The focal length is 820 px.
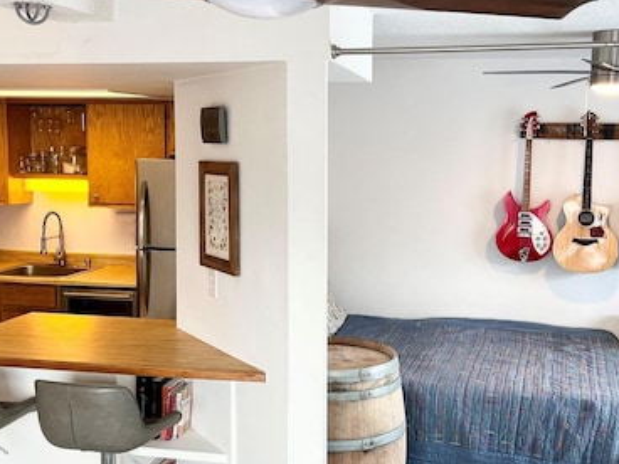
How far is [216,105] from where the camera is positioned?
10.9 ft

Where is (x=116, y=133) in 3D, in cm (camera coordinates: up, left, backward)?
(63, 122, -527)

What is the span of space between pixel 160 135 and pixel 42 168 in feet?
3.11

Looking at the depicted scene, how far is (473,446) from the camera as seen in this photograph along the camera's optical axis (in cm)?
382

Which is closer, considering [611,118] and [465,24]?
[465,24]

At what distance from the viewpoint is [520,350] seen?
4566mm

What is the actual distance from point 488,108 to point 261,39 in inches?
111

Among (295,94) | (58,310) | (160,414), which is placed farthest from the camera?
(58,310)

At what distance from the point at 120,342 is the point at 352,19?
1.66 metres

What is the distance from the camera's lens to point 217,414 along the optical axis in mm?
3371

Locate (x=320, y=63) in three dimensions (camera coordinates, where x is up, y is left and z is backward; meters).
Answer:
(0.57, -0.04, -2.76)

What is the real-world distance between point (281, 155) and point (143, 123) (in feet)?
8.48

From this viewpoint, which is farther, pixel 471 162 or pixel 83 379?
pixel 471 162

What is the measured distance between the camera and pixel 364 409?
131 inches

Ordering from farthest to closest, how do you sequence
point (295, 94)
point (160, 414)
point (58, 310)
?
point (58, 310), point (160, 414), point (295, 94)

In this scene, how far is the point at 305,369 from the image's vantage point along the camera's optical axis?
9.50 ft

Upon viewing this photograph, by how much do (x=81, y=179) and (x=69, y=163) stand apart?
13 centimetres

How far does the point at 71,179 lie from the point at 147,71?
2.54 m

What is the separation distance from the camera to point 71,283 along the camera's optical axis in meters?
5.03

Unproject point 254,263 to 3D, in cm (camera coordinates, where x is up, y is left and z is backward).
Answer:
(-12, 20, -307)

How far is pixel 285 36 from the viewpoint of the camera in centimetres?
280

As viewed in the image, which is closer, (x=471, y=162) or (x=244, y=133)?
(x=244, y=133)

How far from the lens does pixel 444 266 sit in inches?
214
